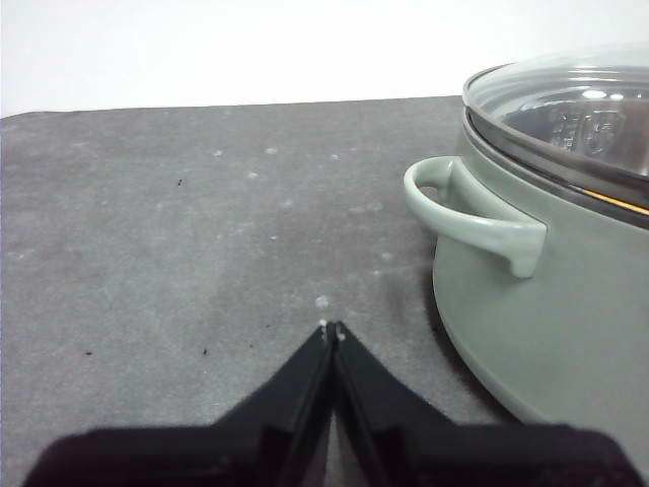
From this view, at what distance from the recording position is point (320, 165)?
0.528 meters

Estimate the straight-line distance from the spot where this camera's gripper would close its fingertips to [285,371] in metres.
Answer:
0.035

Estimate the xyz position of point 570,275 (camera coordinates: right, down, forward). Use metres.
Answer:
(0.087, 0.011, 0.170)

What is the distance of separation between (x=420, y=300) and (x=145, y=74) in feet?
1.971

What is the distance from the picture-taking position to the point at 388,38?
27.98 inches

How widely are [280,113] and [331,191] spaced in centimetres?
27.9

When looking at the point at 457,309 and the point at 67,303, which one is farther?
the point at 67,303

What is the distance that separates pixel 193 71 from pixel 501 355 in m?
0.661

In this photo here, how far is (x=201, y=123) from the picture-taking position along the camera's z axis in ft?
2.179

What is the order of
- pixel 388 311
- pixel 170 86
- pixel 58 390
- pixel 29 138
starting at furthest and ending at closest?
pixel 170 86, pixel 29 138, pixel 388 311, pixel 58 390

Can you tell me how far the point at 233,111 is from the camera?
70.9 centimetres

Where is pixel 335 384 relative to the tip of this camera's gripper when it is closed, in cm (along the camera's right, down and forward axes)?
(0.1, 0.8, -1.9)

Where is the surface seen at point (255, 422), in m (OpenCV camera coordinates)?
(-0.013, 0.031, 0.079)

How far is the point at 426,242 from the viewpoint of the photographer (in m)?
0.387

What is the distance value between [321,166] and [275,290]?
0.738 feet

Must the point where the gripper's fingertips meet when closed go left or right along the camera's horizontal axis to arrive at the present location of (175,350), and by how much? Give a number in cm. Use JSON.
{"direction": "left", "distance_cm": 9.9}

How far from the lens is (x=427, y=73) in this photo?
0.741 metres

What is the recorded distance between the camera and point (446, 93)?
2.494ft

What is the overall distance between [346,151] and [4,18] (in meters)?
0.545

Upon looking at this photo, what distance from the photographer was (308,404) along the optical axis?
0.289ft

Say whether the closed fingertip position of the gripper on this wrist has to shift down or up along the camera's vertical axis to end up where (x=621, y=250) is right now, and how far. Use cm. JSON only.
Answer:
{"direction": "up", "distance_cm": 2.5}

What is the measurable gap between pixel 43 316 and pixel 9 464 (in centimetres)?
11.6

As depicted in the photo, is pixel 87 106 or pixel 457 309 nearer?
pixel 457 309

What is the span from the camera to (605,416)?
0.585 ft

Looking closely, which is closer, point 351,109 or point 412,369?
point 412,369

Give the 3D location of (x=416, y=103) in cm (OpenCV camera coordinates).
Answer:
(13.0, -21.7, 71.5)

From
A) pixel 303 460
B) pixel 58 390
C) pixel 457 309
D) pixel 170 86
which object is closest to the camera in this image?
pixel 303 460
